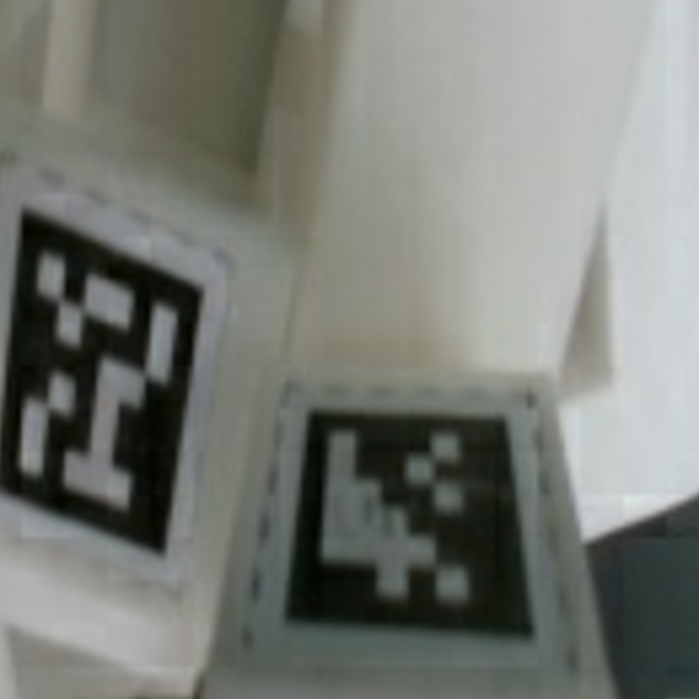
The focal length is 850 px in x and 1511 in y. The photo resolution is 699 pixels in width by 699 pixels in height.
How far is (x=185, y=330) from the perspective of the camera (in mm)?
103

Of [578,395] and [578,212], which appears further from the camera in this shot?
[578,395]

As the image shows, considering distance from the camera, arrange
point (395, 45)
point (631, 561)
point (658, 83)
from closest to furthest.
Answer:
point (395, 45) < point (658, 83) < point (631, 561)

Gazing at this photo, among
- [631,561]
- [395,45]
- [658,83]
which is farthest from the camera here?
[631,561]

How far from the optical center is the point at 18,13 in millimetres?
123

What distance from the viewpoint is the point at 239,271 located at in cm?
10.2

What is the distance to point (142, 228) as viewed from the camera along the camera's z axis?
10.0 cm

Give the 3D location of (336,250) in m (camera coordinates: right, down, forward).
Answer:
(-0.002, -0.007, 0.102)

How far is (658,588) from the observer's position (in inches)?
9.02

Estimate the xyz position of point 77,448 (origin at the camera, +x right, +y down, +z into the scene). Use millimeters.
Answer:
(-34, 7, 106)

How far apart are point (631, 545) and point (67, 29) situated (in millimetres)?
157

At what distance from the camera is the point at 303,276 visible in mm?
102

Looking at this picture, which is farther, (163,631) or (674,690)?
(674,690)

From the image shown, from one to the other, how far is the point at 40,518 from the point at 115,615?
0.039 feet

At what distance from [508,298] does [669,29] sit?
0.08 meters

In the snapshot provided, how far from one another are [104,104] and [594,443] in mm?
114

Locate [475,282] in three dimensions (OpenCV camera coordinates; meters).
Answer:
(0.015, -0.005, 0.103)

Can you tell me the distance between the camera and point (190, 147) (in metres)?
0.19

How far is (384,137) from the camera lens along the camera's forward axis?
9.9cm

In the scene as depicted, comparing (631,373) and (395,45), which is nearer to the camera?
(395,45)

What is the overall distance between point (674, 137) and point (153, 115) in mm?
110

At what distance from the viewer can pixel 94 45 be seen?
7.09 inches
